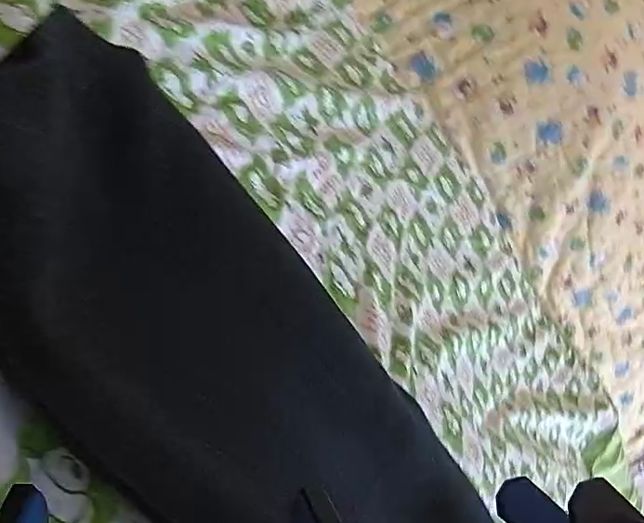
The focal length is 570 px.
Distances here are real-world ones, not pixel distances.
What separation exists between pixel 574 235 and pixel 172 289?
0.724 m

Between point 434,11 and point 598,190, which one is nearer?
point 434,11

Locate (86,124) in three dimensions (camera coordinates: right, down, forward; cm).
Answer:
(-6.7, -4.3, 15.7)

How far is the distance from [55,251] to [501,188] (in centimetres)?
67.8

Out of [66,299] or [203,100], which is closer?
[66,299]

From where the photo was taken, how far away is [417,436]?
28.9cm

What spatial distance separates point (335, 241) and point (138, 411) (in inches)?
10.74

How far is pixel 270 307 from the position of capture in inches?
8.21

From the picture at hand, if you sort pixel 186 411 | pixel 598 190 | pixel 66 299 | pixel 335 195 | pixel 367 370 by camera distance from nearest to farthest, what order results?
pixel 66 299
pixel 186 411
pixel 367 370
pixel 335 195
pixel 598 190

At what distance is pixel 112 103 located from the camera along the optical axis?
169mm

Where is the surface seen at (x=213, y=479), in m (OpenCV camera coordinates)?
(-0.030, 0.062, 0.153)

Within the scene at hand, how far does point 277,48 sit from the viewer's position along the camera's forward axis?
47.7cm

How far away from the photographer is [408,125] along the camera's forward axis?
24.29 inches

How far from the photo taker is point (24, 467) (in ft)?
0.403

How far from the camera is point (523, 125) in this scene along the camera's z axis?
2.228ft

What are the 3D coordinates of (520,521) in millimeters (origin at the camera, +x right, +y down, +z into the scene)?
(83, 95, 199)

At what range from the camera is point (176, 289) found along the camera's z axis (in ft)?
0.562

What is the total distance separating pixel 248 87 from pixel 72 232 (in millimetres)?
281

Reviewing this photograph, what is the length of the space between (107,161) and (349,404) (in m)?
0.143

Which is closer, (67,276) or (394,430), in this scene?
(67,276)

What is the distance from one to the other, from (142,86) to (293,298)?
97 millimetres

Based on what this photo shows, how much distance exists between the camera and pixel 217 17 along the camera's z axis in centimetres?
41.6

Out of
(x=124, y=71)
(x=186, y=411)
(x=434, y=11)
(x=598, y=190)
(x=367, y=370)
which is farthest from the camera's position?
(x=598, y=190)
